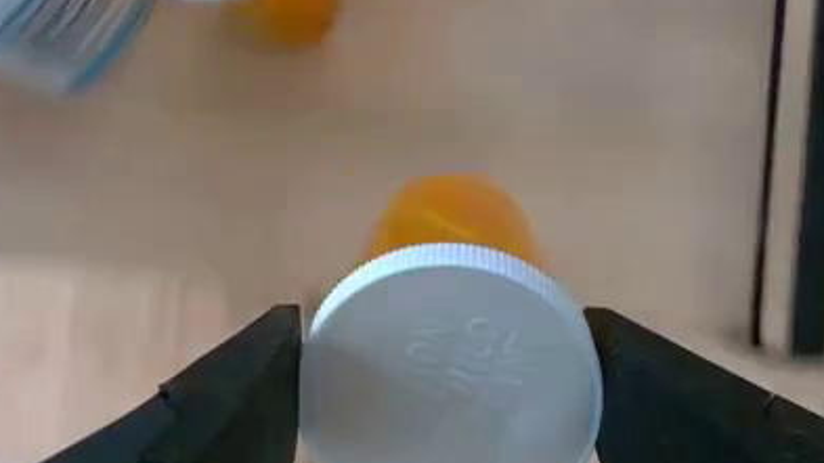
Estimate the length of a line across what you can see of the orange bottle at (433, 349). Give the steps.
Physical size: about 4.2 cm
Opposite edges: (339, 284), (589, 456)
Size in pixels = sqrt((589 - 339)^2 + (456 - 284)^2) = 303 px
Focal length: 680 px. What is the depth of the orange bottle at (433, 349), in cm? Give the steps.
Distance = focal length * physical size / size in pixels = 680 * 4.2 / 303 = 9.4 cm
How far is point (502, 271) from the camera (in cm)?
8.8
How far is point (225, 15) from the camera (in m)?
0.232
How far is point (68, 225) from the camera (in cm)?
24.0
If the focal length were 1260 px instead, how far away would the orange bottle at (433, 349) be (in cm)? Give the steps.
Distance = focal length * physical size / size in pixels = 1260 * 4.2 / 303 = 17.5 cm
